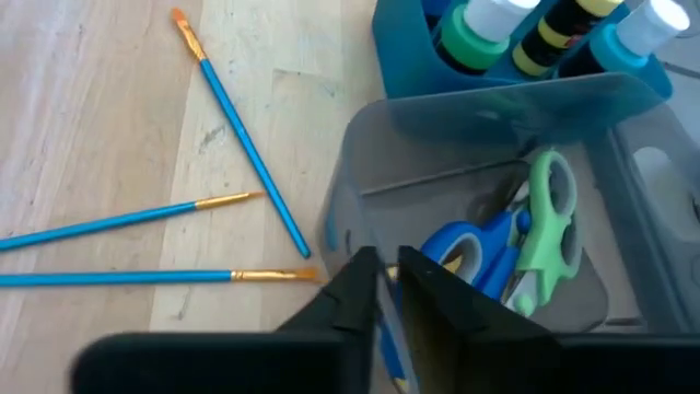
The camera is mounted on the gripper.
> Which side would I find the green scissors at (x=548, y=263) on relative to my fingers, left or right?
right
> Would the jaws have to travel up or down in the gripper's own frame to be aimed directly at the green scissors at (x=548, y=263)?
down
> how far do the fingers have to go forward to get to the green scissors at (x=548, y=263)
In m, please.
0.066
